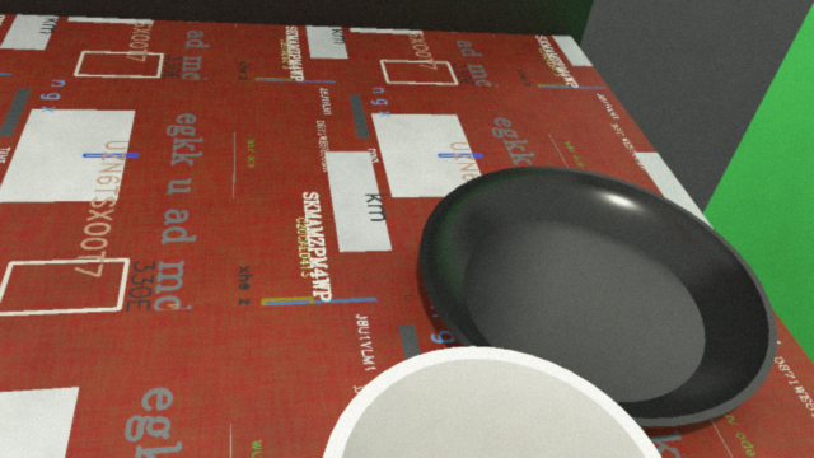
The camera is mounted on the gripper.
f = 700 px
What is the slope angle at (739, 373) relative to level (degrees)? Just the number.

45

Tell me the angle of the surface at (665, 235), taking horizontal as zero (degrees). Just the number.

38

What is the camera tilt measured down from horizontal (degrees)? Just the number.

41

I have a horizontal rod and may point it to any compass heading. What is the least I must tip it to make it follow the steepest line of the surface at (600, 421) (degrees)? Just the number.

90

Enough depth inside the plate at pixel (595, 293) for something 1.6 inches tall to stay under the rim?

no

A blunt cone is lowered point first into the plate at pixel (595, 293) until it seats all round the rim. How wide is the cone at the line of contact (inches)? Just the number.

7.3

